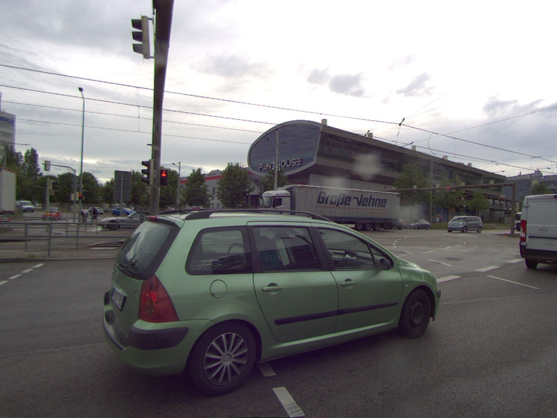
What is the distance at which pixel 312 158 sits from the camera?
58.7 m

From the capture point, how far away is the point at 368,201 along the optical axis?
3642 centimetres

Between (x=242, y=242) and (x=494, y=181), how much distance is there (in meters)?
42.7

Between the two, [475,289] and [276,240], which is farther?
[475,289]

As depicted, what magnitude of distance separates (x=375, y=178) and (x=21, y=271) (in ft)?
241

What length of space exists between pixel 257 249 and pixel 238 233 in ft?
0.84

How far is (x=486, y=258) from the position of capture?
1230 cm

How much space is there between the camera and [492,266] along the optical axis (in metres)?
10.6

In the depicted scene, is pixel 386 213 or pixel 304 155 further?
pixel 304 155

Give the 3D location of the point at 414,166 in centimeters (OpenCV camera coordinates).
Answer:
(2194, -665, 5595)

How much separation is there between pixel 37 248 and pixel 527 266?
51.5 feet

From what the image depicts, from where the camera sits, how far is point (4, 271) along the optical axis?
7656 mm

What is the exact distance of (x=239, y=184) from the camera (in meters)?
58.9

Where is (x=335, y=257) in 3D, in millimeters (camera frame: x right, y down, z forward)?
(646, 528, 3892)

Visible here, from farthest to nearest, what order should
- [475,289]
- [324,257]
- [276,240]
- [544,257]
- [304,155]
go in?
[304,155]
[544,257]
[475,289]
[324,257]
[276,240]

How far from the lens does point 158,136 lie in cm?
1259

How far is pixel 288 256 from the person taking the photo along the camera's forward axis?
332cm

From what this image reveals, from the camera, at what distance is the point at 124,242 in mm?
2592

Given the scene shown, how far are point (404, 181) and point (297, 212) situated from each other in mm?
31099

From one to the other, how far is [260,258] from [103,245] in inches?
59.6

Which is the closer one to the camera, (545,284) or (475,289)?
(475,289)

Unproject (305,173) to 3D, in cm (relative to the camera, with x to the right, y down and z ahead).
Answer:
(499, -633, 6389)

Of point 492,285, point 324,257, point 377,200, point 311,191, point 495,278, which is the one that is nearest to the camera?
point 324,257
